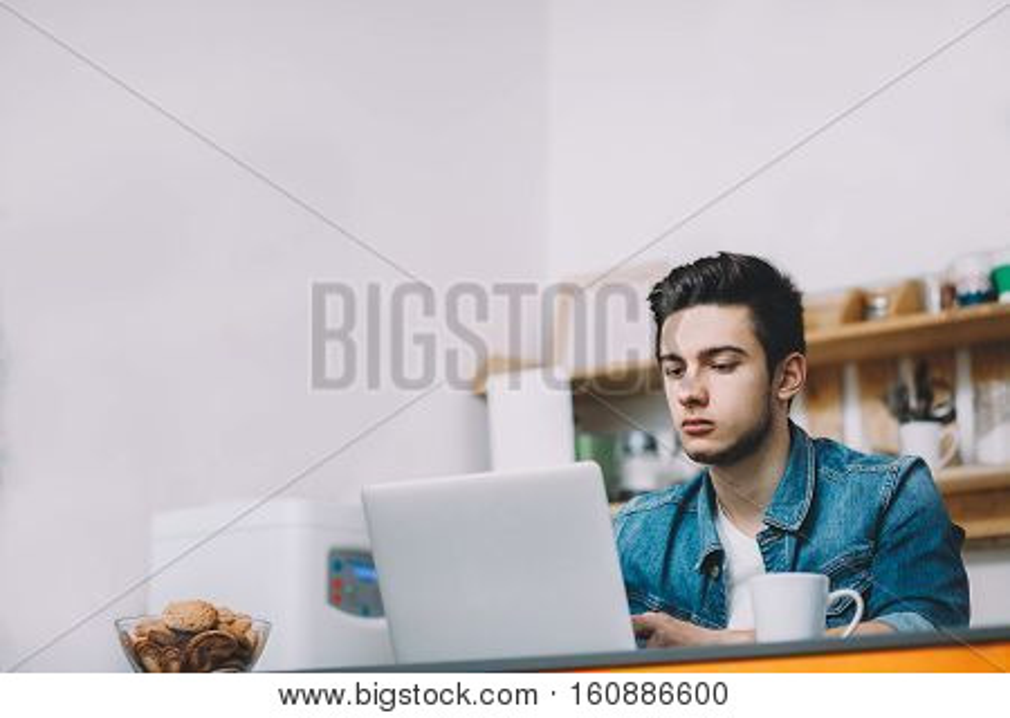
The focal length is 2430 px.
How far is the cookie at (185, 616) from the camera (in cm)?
260.9
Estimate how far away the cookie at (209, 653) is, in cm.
260.7
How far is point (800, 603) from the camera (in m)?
2.464
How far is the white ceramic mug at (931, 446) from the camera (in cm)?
377.9
